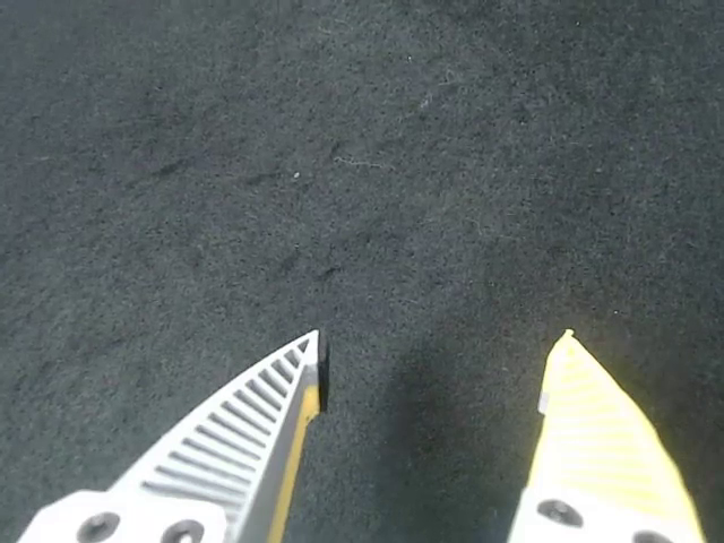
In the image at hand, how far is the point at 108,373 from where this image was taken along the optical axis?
0.165 m

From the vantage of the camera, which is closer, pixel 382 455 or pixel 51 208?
pixel 382 455

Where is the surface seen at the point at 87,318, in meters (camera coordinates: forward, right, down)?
(0.170, -0.086, 0.018)

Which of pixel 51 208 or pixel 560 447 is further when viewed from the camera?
pixel 51 208

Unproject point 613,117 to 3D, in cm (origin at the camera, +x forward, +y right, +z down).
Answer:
(17.9, 9.1, -5.1)

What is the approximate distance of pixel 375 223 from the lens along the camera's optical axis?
0.173m

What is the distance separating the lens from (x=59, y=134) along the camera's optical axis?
0.615ft

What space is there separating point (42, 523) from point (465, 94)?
17.1 cm

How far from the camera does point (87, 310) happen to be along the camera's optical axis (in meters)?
0.170

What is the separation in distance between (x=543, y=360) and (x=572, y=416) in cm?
5.9

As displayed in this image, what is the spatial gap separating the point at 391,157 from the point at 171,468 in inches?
4.98

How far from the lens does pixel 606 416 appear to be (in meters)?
0.099

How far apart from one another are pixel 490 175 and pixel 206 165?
0.324 feet

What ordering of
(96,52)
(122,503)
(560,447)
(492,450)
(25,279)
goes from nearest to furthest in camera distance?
1. (122,503)
2. (560,447)
3. (492,450)
4. (25,279)
5. (96,52)

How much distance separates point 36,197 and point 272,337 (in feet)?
0.323

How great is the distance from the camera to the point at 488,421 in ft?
0.510

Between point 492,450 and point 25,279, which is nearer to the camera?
point 492,450

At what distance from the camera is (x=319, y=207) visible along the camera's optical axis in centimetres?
17.6

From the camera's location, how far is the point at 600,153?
176mm

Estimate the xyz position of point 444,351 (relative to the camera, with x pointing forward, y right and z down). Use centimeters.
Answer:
(16.1, 3.0, 2.7)

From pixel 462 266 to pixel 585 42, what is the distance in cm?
9.7

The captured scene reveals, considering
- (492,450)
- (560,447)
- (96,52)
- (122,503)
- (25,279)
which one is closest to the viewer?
(122,503)

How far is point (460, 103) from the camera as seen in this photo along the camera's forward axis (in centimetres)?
18.3
